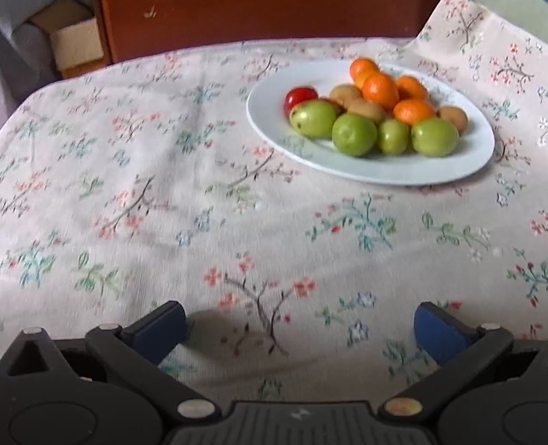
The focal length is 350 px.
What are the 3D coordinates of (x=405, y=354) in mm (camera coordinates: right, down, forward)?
(57, 58, 138)

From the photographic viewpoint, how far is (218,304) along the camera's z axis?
164mm

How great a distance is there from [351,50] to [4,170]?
1.349 feet

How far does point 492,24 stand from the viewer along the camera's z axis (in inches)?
11.75

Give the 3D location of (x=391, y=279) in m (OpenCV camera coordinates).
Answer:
(0.059, 0.029, 0.168)

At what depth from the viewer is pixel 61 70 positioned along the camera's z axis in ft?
1.613

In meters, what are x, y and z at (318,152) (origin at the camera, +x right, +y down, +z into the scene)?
(0.029, -0.046, 0.228)

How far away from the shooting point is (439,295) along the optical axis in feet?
0.521

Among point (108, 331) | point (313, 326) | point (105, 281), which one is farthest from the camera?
point (105, 281)

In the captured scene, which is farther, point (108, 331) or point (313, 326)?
point (313, 326)

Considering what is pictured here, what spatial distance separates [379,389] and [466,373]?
74 mm

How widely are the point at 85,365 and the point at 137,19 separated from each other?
408mm

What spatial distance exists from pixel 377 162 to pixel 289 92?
99mm

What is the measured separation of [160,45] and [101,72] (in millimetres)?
85

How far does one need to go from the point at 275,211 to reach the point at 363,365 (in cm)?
10.4

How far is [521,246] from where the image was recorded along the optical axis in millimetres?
176

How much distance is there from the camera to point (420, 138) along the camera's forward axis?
8.62 inches

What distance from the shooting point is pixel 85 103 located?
344 mm

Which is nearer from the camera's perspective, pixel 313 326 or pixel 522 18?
pixel 313 326

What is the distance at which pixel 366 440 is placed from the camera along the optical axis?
48 millimetres

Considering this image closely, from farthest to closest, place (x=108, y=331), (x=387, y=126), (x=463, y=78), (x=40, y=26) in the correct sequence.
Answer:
(x=40, y=26), (x=463, y=78), (x=387, y=126), (x=108, y=331)

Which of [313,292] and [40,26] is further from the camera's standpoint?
[40,26]

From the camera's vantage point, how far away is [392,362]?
0.136 meters
